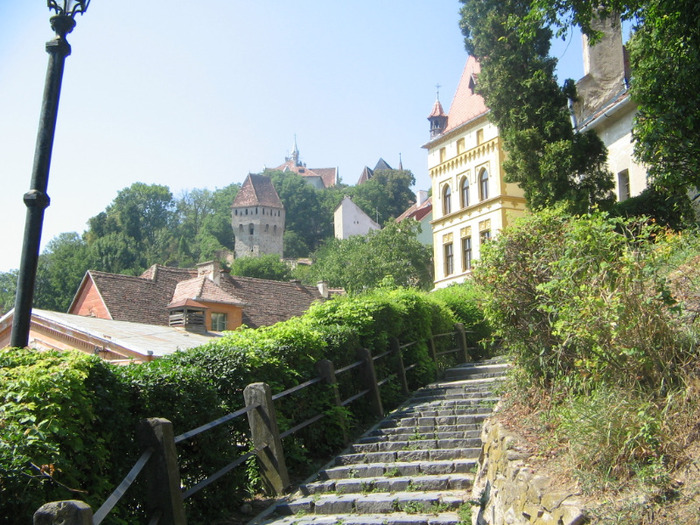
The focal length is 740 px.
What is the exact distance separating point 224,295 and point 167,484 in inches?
1167

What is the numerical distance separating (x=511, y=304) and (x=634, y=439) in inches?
144

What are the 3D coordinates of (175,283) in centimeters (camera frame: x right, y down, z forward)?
(-921, 111, 3928)

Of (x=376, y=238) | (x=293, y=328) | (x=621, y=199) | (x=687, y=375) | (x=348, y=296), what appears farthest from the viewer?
(x=376, y=238)

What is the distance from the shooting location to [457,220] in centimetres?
5253

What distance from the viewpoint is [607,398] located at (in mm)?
6391

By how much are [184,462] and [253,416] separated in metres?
1.53

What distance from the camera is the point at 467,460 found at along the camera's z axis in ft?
32.2

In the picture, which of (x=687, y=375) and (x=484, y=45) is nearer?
(x=687, y=375)

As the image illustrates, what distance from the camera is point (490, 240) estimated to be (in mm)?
9977

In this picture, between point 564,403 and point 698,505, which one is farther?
point 564,403

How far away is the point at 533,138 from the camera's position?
26.2 meters

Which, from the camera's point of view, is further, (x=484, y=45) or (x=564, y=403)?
(x=484, y=45)

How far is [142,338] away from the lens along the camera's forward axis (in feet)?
86.5

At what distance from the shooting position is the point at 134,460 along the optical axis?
6578 millimetres

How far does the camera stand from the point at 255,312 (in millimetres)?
38969

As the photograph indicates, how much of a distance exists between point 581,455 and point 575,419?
547 mm

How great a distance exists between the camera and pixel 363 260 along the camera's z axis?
63.2 m

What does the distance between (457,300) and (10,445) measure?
17.7 metres

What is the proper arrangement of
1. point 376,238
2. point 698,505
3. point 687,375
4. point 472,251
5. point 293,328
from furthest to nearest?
1. point 376,238
2. point 472,251
3. point 293,328
4. point 687,375
5. point 698,505

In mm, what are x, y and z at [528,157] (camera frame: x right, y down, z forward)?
(6285, -3697, 26203)

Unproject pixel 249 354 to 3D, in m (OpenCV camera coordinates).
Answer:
(-1.29, 1.18, 9.56)

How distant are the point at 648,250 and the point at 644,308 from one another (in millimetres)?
1035
